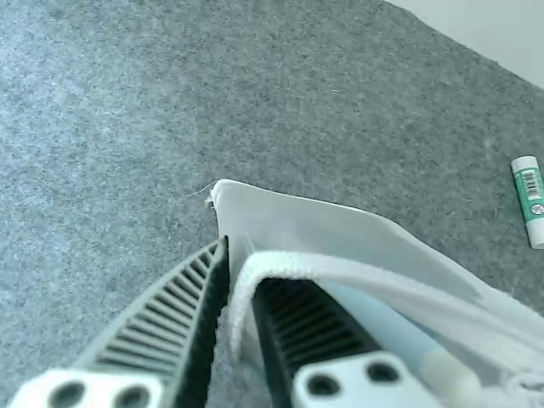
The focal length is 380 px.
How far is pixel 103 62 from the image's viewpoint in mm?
366

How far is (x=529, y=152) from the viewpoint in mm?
415

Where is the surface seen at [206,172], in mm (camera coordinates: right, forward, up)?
(-57, 334, 29)

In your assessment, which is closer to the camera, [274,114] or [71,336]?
[71,336]

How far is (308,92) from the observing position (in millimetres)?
392

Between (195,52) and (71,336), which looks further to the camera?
(195,52)

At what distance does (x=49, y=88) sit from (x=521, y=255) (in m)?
0.457

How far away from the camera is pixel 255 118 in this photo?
36.7 centimetres

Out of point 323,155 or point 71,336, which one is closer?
point 71,336

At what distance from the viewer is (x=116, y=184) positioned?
31.7 cm

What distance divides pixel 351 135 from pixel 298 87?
0.240 feet

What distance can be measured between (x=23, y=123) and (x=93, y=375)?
12.64 inches

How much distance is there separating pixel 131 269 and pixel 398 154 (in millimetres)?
267

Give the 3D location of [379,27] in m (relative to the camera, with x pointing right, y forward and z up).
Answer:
(0.125, 0.448, 0.207)

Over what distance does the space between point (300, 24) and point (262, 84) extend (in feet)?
0.336

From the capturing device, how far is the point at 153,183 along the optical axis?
323 mm

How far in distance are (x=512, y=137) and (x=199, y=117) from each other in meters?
0.337

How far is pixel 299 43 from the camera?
0.418 meters

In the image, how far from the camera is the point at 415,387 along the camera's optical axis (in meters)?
0.072

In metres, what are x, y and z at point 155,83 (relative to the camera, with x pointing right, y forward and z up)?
(-0.111, 0.365, 0.116)

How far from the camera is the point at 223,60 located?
0.390m
